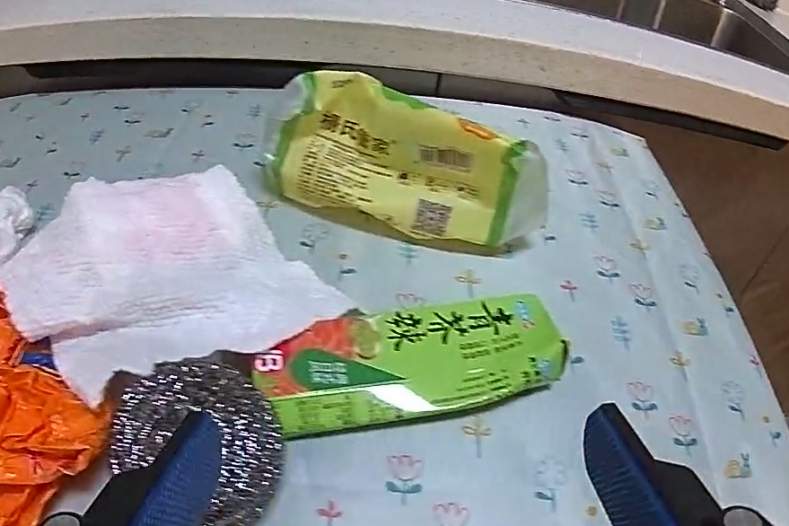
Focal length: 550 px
Would a block dropped immediately to the image-left of the yellow-green wrapper at <398, 173> crowd the space between the yellow-green wrapper at <398, 173> and the steel scourer at <250, 450>?
Answer: yes
Which object has less sideways clearance from the picture's right border, the yellow-green wrapper at <398, 173> or the steel scourer at <250, 450>?
Answer: the yellow-green wrapper
If this picture were rotated 90 degrees clockwise, which of the steel scourer at <250, 450> or the yellow-green wrapper at <398, 173> would be further left?
Answer: the steel scourer
If you set aside whichever of the yellow-green wrapper at <398, 173> and the steel scourer at <250, 450> is farther from the camera, is the yellow-green wrapper at <398, 173> what remains?
Answer: no
